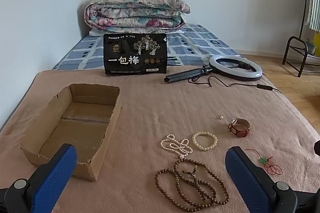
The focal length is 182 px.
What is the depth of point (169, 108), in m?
0.511
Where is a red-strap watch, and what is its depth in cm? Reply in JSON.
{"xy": [239, 128], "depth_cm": 43.2}
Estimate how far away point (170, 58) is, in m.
0.860
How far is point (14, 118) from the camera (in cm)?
44.3
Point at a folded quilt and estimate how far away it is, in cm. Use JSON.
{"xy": [135, 10], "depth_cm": 116.5}
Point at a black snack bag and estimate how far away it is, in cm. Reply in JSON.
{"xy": [135, 54], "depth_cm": 65.5}
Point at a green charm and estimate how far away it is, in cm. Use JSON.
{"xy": [263, 160], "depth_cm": 33.8}
